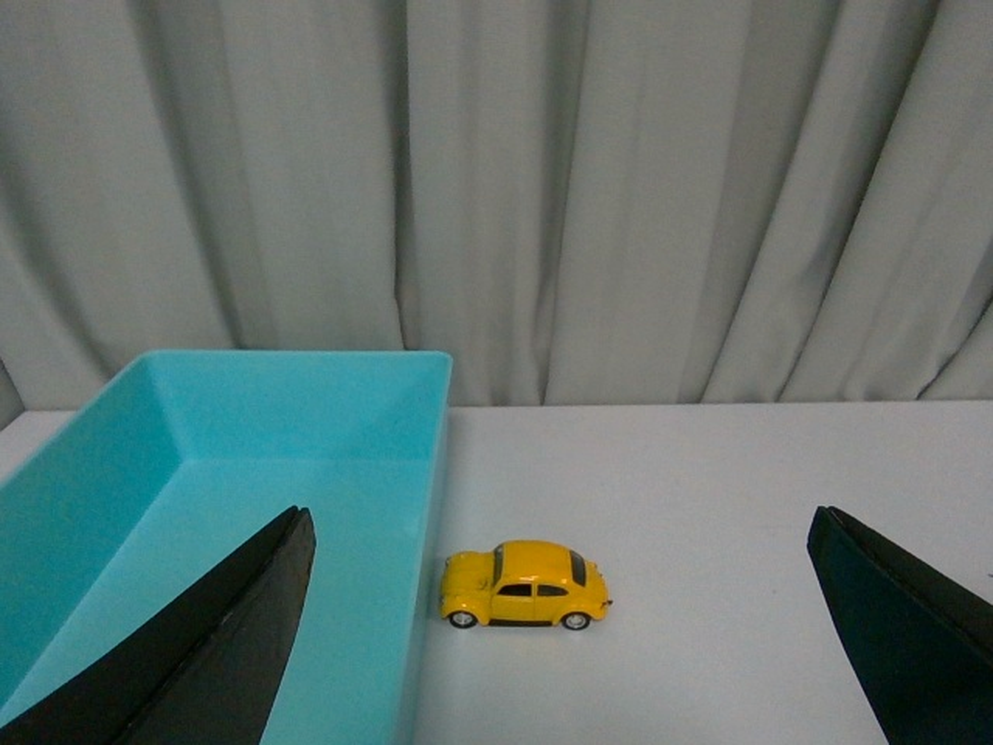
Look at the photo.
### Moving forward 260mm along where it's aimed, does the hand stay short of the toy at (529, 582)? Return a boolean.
false

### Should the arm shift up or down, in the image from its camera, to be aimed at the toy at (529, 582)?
down

